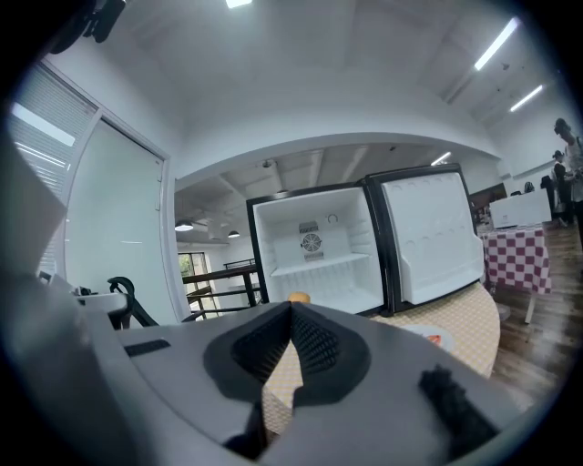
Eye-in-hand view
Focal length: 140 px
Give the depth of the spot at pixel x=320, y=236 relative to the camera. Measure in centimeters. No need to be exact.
62 cm
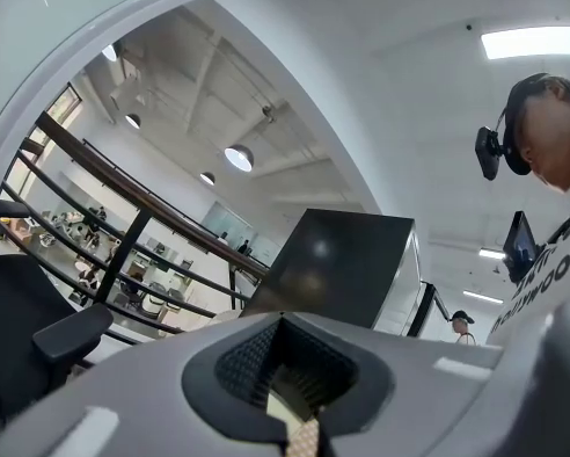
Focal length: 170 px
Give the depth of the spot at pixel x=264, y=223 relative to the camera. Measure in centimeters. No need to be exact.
626 cm
